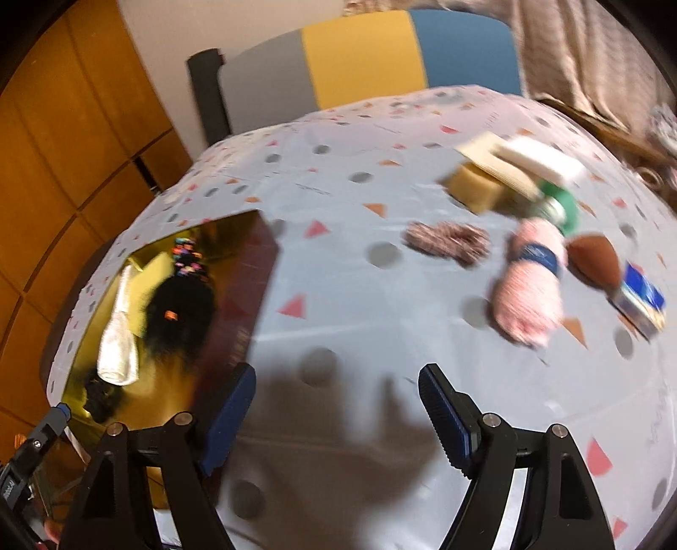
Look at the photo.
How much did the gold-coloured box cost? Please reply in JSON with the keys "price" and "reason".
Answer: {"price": null, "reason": "I can't tell what the box cost from a photo."}
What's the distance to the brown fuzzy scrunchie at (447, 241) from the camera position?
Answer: approx. 222 millimeters
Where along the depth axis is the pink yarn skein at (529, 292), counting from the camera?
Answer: approx. 153 millimeters
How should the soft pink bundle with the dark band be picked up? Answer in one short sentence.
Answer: Grip it gently around its middle, over the dark band, so that it keeps its shape.
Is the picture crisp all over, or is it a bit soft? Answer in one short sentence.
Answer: It's a bit soft, with slightly blurry details on many of the objects.
